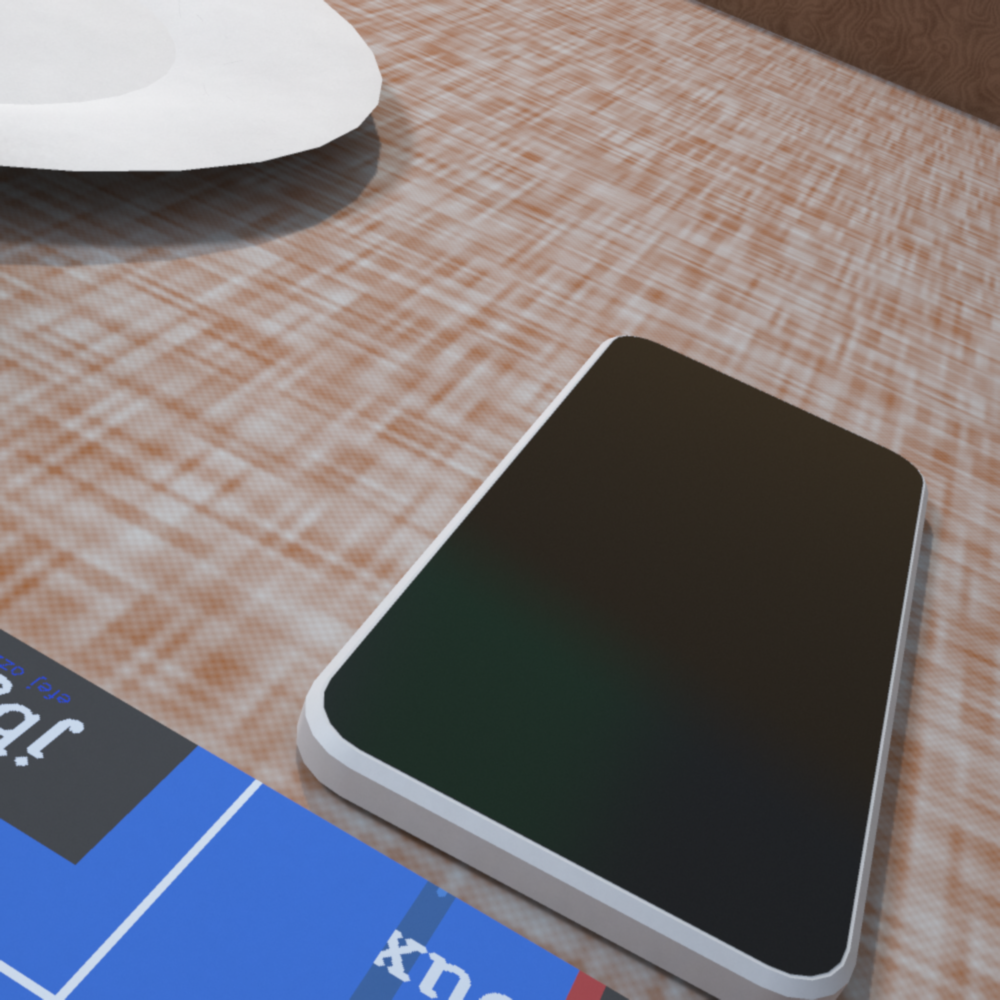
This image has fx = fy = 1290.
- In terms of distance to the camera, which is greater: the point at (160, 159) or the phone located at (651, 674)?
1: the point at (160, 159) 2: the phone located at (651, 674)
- 1
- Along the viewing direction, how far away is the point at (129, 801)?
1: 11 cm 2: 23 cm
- 1
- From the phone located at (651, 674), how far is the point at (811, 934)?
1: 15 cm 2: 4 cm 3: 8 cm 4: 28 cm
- 2
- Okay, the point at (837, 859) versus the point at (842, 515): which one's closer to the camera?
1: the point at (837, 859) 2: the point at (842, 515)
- 1
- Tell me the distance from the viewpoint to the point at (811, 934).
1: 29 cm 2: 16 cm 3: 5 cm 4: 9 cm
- 2
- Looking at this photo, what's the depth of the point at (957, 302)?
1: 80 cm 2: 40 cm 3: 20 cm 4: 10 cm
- 2
